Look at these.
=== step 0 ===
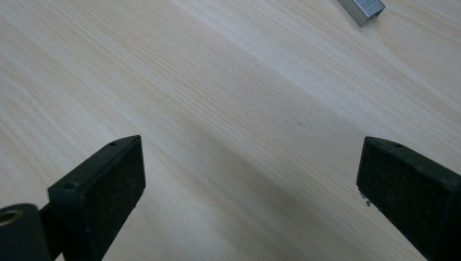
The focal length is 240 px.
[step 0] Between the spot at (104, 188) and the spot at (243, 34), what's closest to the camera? The spot at (104, 188).
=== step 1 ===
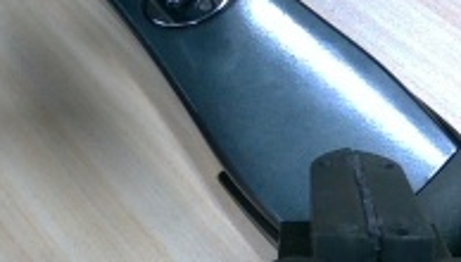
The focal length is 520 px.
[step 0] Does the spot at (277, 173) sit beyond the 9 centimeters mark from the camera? Yes.
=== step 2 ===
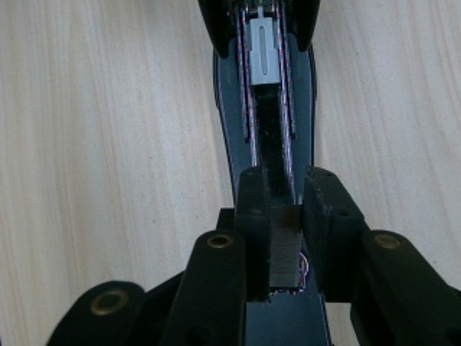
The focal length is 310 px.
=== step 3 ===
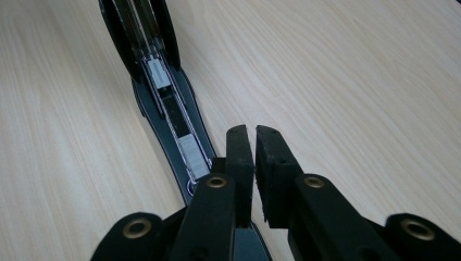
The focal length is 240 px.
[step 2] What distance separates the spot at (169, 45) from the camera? Roughly 18.1 centimeters.
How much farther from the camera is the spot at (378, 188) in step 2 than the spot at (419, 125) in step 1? 4.7 centimeters.
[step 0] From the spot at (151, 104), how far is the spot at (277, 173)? Roughly 8.9 centimeters.
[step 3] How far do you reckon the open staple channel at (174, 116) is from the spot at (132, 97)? Roughly 6.8 centimeters.
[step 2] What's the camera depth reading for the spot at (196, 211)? Roughly 17.3 centimeters.
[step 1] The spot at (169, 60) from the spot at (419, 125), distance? Roughly 6.6 centimeters.
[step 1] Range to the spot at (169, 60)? Roughly 14.0 centimeters.
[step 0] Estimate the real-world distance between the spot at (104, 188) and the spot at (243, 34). Roughly 12.5 centimeters.
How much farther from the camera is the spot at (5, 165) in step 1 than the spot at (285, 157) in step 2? 3.5 centimeters.
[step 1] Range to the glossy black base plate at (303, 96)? Roughly 12.5 centimeters.
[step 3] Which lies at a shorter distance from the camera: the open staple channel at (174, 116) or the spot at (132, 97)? The open staple channel at (174, 116).
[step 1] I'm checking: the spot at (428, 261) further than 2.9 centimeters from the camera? Yes.
